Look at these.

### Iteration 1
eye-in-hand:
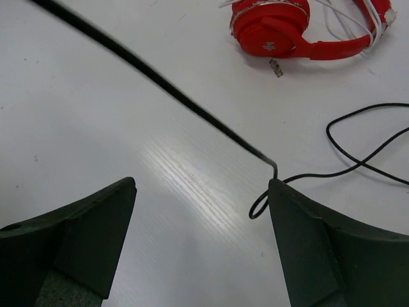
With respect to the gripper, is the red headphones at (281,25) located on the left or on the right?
right


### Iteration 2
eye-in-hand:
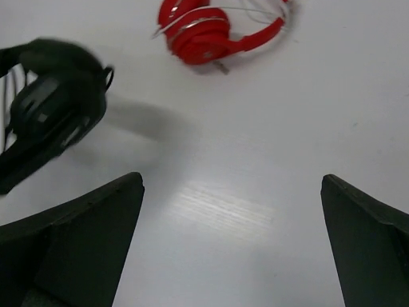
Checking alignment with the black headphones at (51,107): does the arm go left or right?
left

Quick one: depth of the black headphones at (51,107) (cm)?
28.7 centimetres

